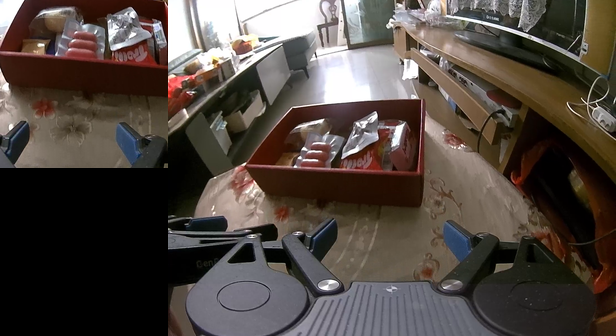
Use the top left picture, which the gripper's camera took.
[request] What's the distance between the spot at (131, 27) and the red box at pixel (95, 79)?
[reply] 104mm
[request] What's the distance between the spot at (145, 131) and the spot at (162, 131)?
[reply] 29mm
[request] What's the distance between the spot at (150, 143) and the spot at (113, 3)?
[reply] 324mm
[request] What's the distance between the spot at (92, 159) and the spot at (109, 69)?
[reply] 119mm
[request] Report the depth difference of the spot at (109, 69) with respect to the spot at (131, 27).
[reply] -43mm
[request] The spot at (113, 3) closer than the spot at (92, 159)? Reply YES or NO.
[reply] NO
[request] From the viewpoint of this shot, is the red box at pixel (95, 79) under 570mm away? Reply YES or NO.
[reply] YES
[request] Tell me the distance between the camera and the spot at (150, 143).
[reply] 97mm
